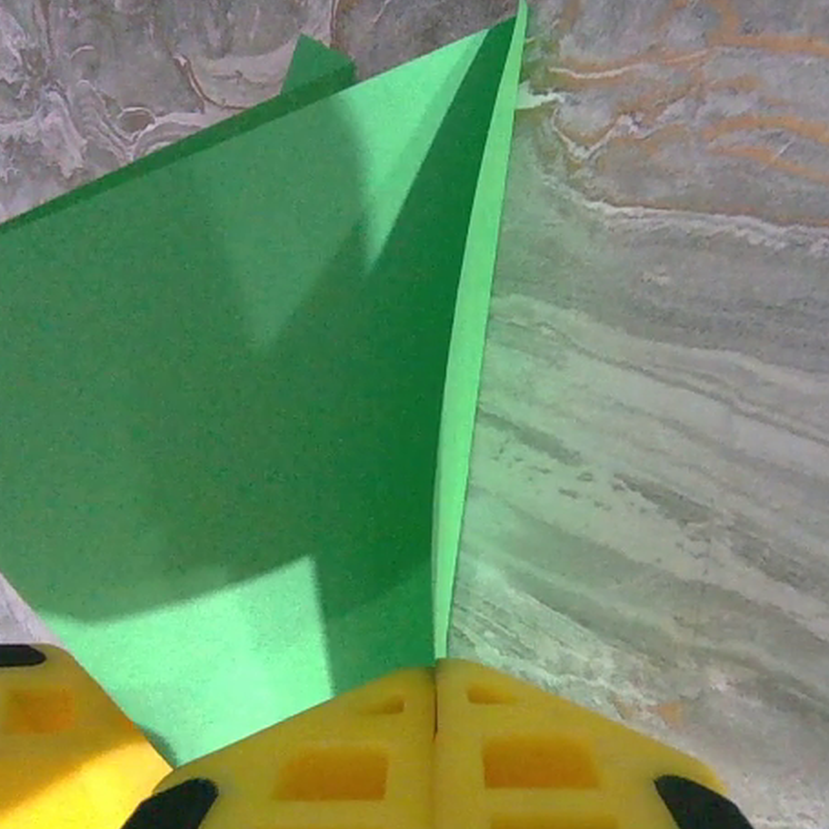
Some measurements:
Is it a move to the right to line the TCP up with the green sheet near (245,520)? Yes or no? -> No.
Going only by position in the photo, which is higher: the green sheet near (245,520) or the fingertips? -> The green sheet near (245,520) is higher in the photo.
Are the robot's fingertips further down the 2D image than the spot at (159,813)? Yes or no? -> No.
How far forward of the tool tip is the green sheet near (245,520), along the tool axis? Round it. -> Still 2 cm.
